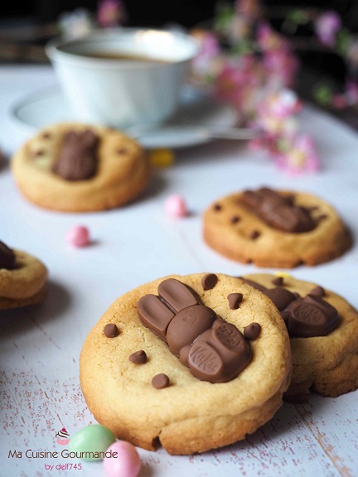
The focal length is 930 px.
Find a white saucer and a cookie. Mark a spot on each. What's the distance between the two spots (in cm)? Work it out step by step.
White saucer: at (148, 136), depth ≈ 54.6 cm
Cookie: at (186, 363), depth ≈ 34.8 cm
Difference in the image plane ≈ 10.9 cm
Depth difference = 54.6 - 34.8 = 19.8 cm
Straight-line distance = √(difference in the image plane² + depth difference²) = √(10.9² + 19.8²) = 22.6 cm
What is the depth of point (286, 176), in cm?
53.7
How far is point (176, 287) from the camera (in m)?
0.370
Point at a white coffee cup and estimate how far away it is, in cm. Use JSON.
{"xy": [123, 77], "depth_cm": 52.6}
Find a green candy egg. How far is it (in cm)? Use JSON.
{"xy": [91, 442], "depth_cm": 33.5}
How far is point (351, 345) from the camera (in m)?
0.375
